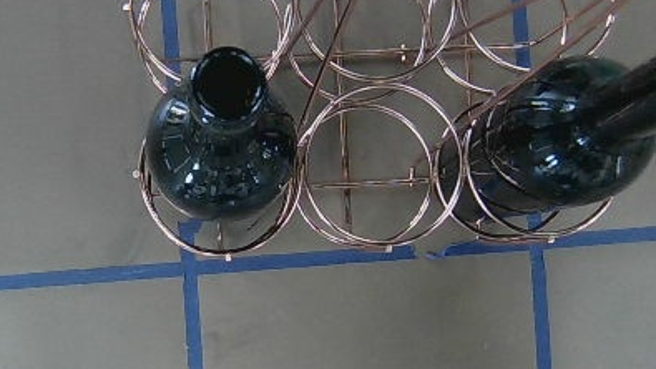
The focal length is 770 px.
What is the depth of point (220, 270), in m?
0.52
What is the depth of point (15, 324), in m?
0.51
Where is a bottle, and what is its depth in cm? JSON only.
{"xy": [221, 135], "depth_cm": 27.3}
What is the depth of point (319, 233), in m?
0.52
